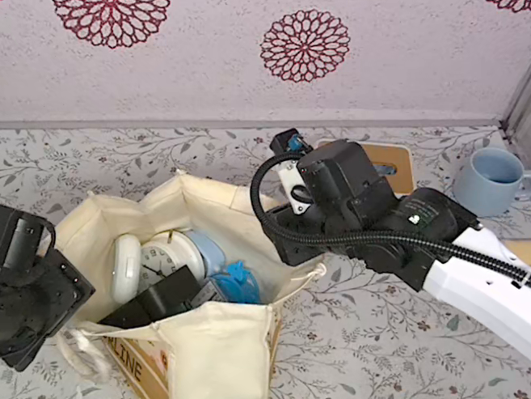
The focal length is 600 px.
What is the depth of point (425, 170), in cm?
116.2
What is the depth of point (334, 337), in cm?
94.5
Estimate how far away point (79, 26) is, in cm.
110.1
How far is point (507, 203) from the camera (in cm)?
109.5
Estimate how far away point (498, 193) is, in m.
1.078
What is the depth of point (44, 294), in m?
0.619
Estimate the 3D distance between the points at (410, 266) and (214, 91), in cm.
75.4
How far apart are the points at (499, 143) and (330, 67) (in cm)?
37.9
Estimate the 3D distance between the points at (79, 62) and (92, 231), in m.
0.487
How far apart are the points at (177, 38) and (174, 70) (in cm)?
7.3
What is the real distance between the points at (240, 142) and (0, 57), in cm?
49.0
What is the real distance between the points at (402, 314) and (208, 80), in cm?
57.0
